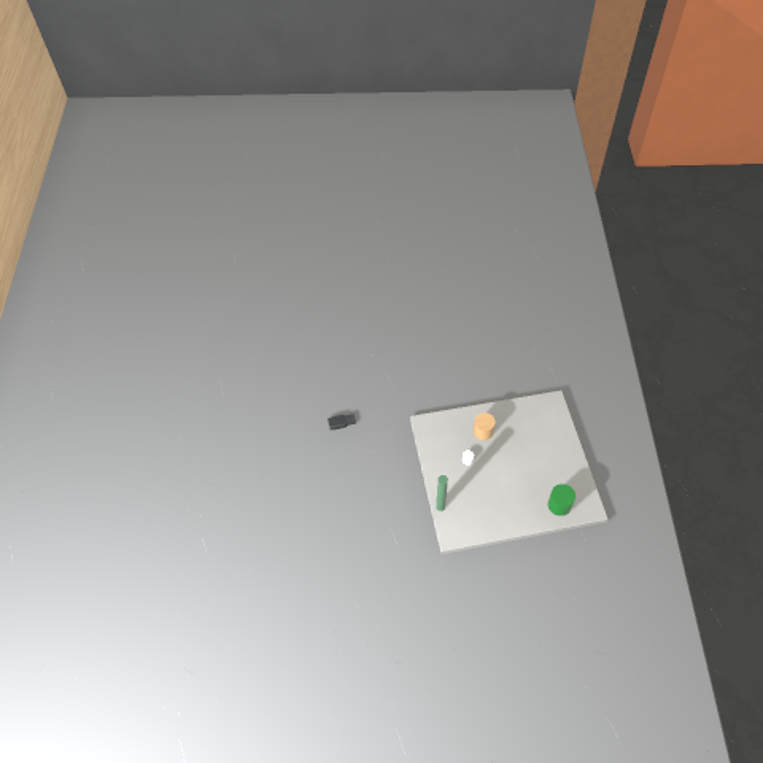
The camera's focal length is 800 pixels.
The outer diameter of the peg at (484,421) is 0.024 m.
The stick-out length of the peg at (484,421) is 0.023 m.
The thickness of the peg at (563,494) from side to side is 0.026 m.
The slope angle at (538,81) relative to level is 88 degrees.
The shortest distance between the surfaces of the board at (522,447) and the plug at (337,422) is 0.063 m.
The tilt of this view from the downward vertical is 33 degrees.
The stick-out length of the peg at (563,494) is 0.025 m.
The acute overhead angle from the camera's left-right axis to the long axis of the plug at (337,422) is 13 degrees.
